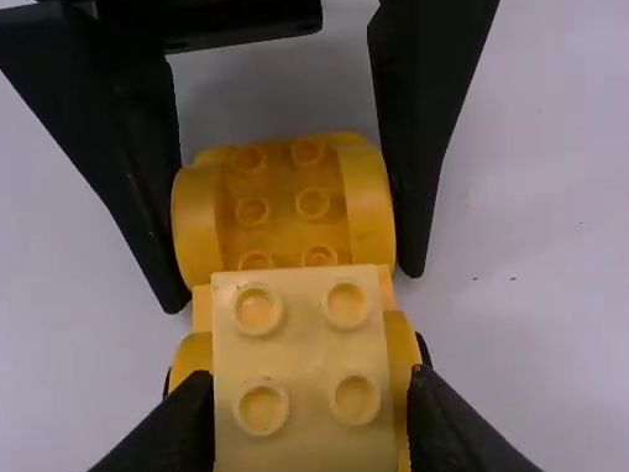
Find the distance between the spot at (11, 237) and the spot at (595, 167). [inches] Approximately 7.5 in.
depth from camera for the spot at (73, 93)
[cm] It's about 9.6 cm away.
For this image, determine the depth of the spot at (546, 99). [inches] The camera is 6.6 in from the spot at (546, 99).
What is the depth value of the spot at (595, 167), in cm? That's 15.7 cm.
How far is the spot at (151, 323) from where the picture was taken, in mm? It's about 144 mm away.
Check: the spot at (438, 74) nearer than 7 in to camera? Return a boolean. True
